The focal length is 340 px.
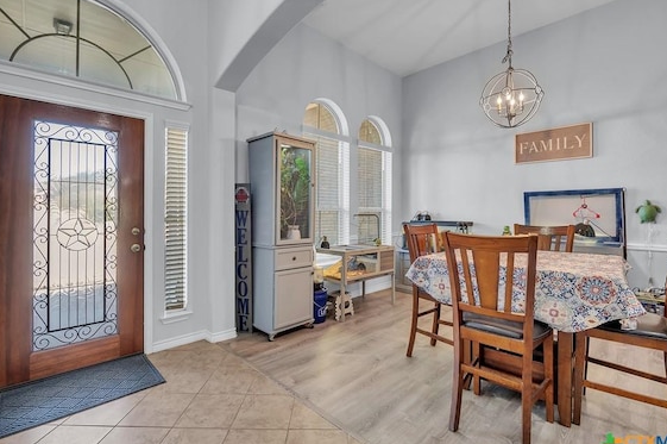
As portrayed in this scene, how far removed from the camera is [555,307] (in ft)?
6.25

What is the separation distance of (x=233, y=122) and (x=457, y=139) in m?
3.40

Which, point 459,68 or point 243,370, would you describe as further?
point 459,68

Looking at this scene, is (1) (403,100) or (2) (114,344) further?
(1) (403,100)

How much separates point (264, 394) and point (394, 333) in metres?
1.58

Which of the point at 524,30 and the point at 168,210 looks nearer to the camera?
the point at 168,210

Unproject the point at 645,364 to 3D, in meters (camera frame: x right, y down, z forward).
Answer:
(2.52, 1.15, 2.83)

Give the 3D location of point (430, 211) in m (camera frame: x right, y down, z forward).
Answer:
(1.55, -0.18, 5.42)

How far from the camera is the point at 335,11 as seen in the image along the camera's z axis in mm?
3894

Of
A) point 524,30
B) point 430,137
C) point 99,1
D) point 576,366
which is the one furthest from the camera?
point 430,137

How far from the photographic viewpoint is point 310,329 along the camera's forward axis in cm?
357

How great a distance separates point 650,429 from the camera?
2.00 m

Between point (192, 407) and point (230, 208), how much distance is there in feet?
5.73

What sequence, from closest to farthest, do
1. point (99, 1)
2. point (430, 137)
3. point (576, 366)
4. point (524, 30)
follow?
point (576, 366) < point (99, 1) < point (524, 30) < point (430, 137)

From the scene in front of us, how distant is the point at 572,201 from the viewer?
411 cm

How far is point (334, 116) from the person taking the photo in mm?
4779

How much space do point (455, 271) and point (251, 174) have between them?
2.36m

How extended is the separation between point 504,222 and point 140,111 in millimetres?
4523

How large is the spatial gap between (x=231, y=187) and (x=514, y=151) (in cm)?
372

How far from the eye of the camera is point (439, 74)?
5261 millimetres

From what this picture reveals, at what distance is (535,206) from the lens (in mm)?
4384

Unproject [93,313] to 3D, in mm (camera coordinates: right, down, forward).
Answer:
(-1925, 730, 2643)

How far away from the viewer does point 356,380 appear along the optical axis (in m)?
2.53
